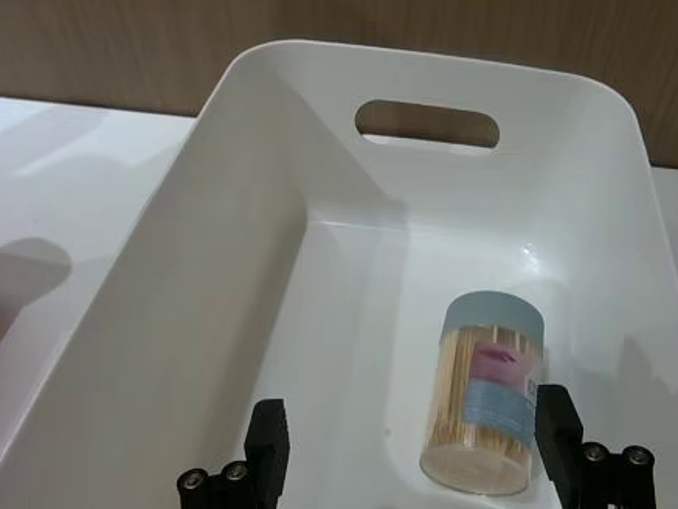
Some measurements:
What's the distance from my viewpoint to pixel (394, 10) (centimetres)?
36.8cm

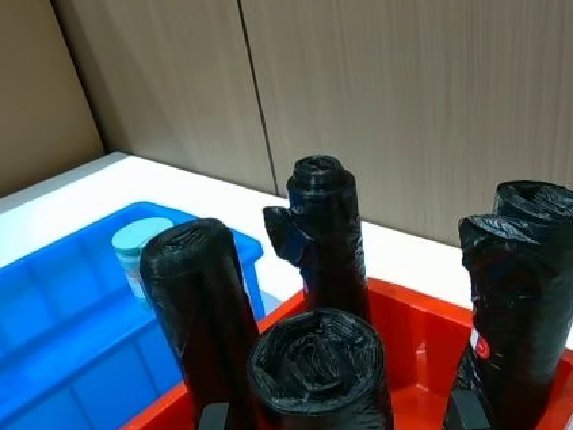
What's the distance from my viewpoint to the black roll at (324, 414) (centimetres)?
14.0cm

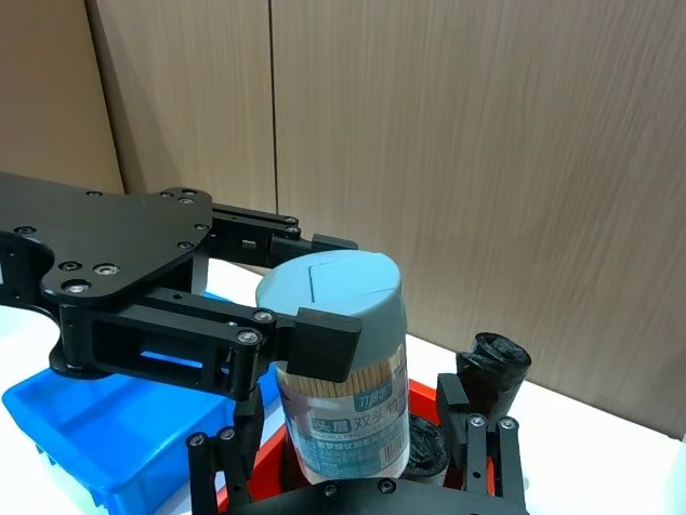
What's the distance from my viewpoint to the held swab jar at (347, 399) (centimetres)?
13.5cm

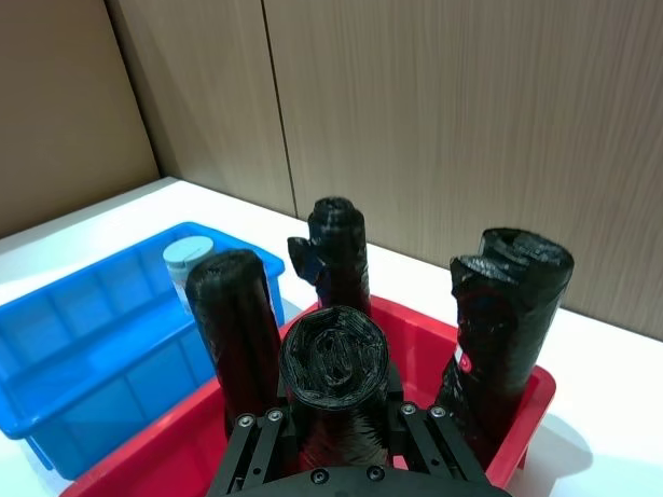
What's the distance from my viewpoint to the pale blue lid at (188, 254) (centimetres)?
41.1cm

